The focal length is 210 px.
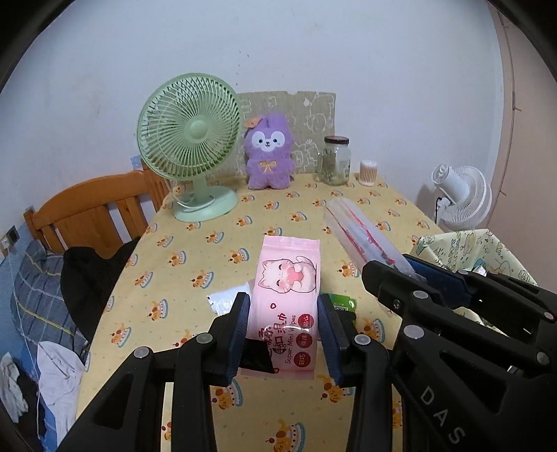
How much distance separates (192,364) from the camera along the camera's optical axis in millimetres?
60

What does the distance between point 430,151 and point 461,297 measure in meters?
0.897

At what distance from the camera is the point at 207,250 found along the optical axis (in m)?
0.382

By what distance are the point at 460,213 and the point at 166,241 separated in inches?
37.39

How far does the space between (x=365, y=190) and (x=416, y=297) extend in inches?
22.41

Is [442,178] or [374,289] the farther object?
[442,178]

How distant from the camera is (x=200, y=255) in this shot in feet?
1.223

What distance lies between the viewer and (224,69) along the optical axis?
0.452 meters

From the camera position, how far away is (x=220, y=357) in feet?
0.225

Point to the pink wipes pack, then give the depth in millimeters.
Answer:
[287, 296], 120 millimeters

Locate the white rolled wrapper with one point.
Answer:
(228,300)

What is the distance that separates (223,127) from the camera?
36.4 centimetres

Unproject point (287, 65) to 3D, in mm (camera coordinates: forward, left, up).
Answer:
(470, -18, 525)

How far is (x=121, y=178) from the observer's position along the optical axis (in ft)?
1.822

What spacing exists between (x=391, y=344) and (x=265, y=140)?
1.787 feet

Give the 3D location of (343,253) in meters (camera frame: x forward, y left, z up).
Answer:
(0.362, -0.109, -0.018)

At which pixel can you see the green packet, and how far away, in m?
(343,303), 0.250 m

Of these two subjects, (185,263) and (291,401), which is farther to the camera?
(185,263)

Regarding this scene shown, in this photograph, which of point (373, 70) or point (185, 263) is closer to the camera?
point (185, 263)

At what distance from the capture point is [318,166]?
67.9cm
